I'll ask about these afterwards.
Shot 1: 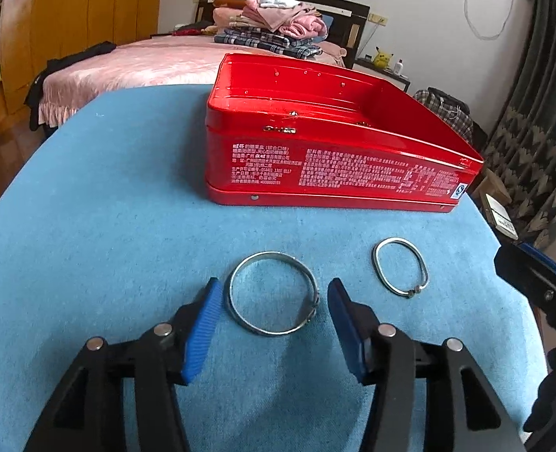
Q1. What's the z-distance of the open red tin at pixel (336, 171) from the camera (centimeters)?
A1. 15.0

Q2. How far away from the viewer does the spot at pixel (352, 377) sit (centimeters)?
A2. 9.8

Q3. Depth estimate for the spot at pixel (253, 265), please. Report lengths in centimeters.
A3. 13.3

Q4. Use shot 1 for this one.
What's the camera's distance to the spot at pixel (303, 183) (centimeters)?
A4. 15.3

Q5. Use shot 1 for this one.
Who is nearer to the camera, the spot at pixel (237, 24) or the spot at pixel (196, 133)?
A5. spot at pixel (196, 133)

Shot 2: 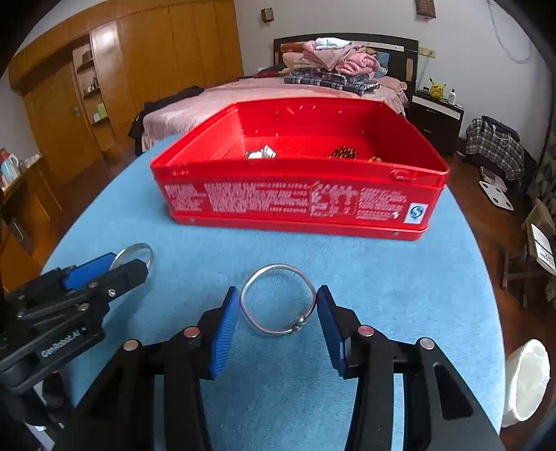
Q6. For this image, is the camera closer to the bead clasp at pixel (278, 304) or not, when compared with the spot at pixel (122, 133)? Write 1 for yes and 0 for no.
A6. 1

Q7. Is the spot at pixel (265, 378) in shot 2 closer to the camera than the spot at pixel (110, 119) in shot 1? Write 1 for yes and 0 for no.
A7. 1

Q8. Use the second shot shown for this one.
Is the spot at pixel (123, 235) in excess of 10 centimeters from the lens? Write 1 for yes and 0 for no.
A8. 1

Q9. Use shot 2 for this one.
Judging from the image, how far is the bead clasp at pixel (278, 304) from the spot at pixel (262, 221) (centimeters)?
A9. 6.8

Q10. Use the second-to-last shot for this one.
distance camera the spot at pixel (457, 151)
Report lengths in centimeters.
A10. 19.4

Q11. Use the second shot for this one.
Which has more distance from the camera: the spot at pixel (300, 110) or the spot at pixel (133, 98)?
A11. spot at pixel (133, 98)

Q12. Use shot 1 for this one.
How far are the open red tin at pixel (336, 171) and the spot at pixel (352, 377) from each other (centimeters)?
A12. 12.0

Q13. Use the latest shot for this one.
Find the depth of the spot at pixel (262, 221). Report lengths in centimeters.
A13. 17.0

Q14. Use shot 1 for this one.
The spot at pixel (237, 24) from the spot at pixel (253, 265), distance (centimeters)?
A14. 150.7

